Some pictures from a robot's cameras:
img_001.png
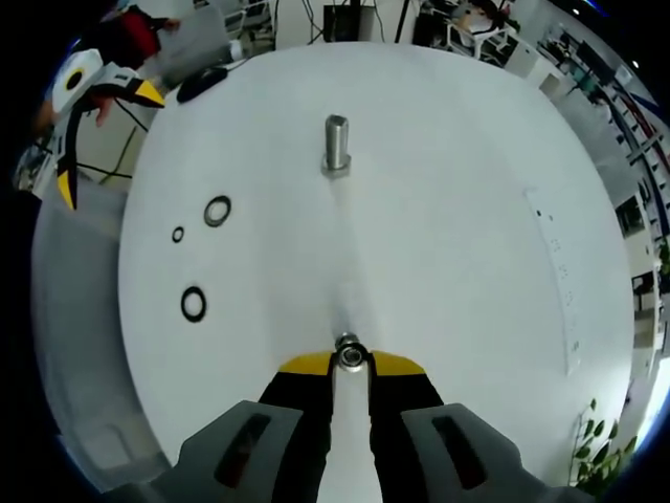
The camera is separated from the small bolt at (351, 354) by 12.0 cm.
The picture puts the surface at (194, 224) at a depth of 19.5 cm.
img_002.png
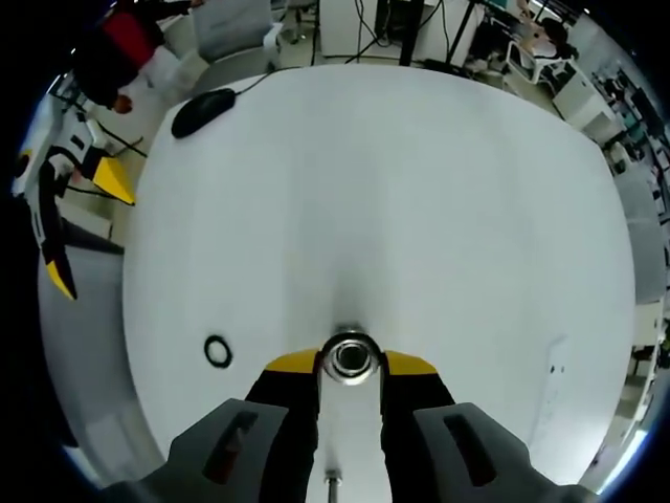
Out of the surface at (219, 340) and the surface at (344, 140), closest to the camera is the surface at (219, 340).
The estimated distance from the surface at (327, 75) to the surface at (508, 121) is 29.3 cm.
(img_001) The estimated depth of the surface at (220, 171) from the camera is 21.2 cm.
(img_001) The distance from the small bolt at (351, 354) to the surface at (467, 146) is 28.7 cm.
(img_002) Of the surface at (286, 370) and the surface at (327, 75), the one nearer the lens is the surface at (286, 370).
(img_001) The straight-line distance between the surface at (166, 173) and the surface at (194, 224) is 11.2 cm.
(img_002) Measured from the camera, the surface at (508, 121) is 23.5 cm away.
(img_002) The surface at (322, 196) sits 20.5 cm from the camera.
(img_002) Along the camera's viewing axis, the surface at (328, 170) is 21.1 cm out.
